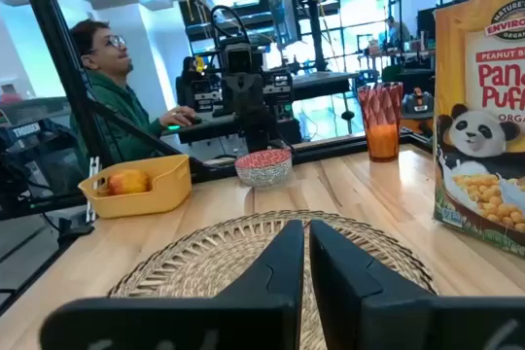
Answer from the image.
[request] left or right to line up w/ the large round woven straw placemat at 189,270? Reply in plain English.
[reply] Relative to the end effector, the large round woven straw placemat at 189,270 falls on the left.
[request] From the tips of the fingers, how far forward along the approach axis is the large round woven straw placemat at 189,270 (inches)? Reply in plain English.
[reply] The fingertips would come level with the large round woven straw placemat at 189,270 after a forward move of 9.0 inches.
[request] Find how much the large round woven straw placemat at 189,270 is above or below the end effector axis, per the wrist camera. Report lengths in inches. Reply in plain English.
[reply] Aligning the fingers with the large round woven straw placemat at 189,270, as seen in the wrist camera, takes a vertical move of 7.4 inches down.
